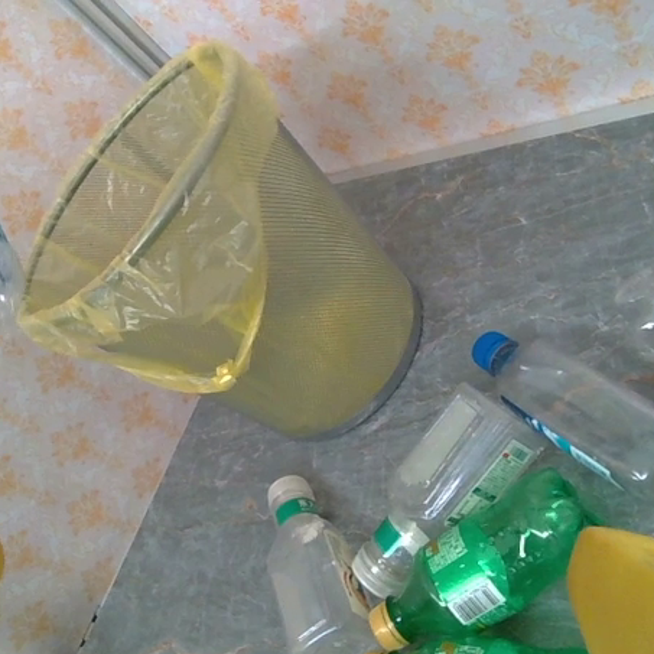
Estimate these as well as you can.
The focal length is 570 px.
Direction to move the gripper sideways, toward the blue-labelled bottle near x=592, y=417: right.
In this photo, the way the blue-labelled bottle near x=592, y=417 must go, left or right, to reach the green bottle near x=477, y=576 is left.
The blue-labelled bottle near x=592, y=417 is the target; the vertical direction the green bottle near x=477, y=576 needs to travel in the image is up.
